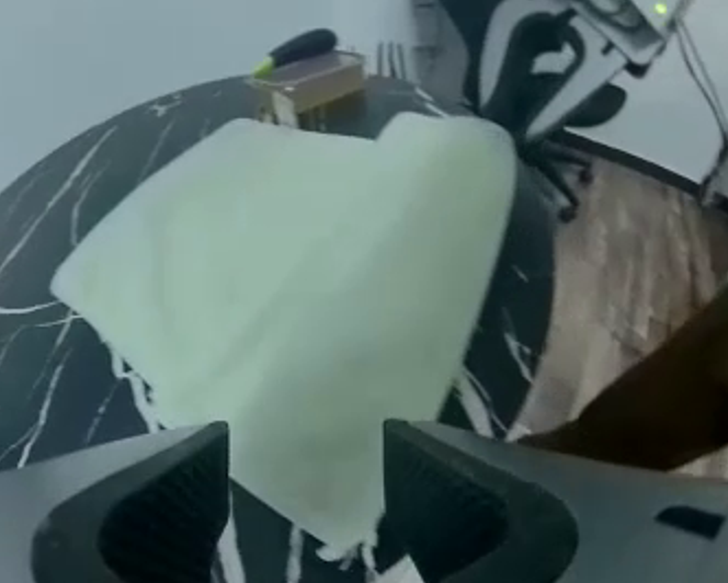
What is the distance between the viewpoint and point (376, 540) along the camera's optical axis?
0.449 feet

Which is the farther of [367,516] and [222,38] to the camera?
[222,38]

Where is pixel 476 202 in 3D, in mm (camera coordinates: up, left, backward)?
(72, -95, -267)

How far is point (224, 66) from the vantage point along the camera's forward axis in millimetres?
755

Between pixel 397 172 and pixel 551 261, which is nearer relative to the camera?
pixel 551 261

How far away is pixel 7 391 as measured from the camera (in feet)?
0.538

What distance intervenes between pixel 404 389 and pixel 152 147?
457 mm

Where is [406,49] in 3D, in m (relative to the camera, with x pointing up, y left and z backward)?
(1.122, -0.237, -1.335)

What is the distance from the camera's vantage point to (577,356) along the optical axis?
94.5cm

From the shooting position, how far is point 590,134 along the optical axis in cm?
155.5

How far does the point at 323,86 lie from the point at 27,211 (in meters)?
0.463

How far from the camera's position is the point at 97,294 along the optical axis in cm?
22.2

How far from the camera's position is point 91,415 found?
0.163 meters

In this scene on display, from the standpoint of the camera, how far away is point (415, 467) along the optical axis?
8.0 cm

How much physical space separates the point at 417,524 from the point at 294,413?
0.108m

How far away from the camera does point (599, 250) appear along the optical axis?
1.191 meters

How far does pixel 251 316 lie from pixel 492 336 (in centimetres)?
15.4

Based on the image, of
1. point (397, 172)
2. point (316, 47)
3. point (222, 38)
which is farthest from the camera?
point (222, 38)

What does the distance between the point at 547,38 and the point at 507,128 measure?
0.080 metres

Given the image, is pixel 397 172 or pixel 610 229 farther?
pixel 610 229

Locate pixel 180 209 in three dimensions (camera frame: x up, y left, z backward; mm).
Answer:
(80, 177, -284)

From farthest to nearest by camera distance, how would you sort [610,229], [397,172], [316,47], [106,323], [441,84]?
[441,84], [610,229], [316,47], [397,172], [106,323]

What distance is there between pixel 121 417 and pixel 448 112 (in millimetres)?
462
